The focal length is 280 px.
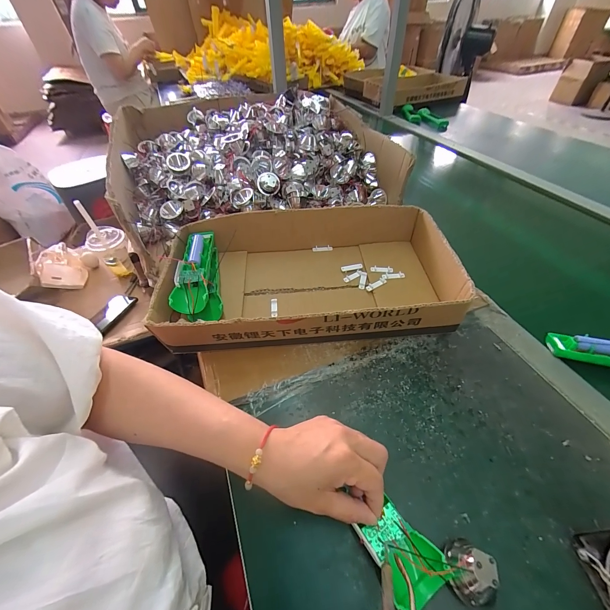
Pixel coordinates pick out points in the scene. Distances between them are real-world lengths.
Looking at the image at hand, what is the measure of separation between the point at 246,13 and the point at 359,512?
1111 mm

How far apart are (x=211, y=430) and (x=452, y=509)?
237mm

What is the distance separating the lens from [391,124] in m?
0.886

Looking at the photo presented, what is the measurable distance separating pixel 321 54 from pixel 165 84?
1.869 feet

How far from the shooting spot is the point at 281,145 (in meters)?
0.532

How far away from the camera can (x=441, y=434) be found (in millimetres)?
314

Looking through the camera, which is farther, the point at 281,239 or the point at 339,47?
the point at 339,47

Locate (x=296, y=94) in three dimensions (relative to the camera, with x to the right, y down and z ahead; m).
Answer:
(-0.016, -0.422, 0.571)

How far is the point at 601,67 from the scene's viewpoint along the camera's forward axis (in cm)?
143.0

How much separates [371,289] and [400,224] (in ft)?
0.417

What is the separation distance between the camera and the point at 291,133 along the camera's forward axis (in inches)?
21.43

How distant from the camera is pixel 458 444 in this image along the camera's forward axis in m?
0.305

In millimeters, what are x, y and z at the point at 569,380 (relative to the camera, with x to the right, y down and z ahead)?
(310, 89, 333)

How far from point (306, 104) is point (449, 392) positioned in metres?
0.574

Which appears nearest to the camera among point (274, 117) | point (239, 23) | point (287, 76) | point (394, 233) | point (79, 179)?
point (394, 233)

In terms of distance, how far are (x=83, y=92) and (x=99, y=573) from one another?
183.6cm

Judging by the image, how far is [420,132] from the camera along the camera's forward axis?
0.831 meters

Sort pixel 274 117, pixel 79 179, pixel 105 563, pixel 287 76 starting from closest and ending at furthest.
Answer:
pixel 105 563 < pixel 274 117 < pixel 287 76 < pixel 79 179

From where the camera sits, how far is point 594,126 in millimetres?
1502

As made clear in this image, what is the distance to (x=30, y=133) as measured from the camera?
1.479 meters

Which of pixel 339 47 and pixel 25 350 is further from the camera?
pixel 339 47

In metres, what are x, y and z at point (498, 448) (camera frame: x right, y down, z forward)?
(0.203, 0.151, 0.298)

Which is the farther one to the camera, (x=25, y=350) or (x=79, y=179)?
(x=79, y=179)
